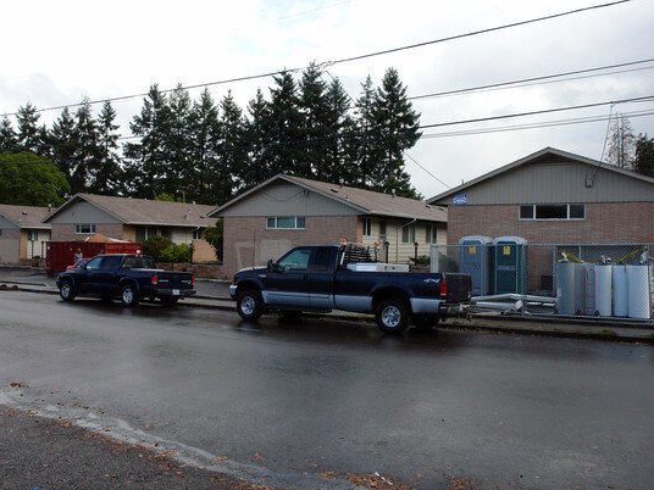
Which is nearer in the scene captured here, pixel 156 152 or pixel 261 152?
pixel 261 152

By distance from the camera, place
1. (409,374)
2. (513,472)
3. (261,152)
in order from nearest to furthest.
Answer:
(513,472) → (409,374) → (261,152)

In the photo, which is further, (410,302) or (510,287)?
(510,287)

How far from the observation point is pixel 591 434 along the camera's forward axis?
5718 mm

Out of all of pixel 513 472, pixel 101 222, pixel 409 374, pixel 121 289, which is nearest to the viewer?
pixel 513 472

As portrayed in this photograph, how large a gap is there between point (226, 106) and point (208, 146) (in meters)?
5.73

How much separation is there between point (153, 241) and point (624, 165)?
52.2 m

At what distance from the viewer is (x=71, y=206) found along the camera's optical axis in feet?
130

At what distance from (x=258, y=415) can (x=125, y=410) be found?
63.8 inches

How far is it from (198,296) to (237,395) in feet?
45.6

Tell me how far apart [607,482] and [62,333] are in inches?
445

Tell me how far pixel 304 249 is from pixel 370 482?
9.87m

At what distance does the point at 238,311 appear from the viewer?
15.1 m

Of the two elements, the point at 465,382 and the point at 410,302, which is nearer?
the point at 465,382

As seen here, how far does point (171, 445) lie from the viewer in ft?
17.8

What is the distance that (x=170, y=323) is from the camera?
46.9 feet

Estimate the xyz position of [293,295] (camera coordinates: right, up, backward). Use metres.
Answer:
(-0.85, -1.28, -14.13)

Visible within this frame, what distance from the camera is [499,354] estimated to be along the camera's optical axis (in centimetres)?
1035

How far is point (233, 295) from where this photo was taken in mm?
15234

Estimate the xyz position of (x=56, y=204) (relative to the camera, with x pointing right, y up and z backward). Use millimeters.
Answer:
(-29540, 4475, -60988)

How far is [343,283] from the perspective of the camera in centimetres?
1334

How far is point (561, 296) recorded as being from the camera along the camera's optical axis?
15101mm

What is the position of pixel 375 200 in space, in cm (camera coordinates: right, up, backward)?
(263, 244, -3032)
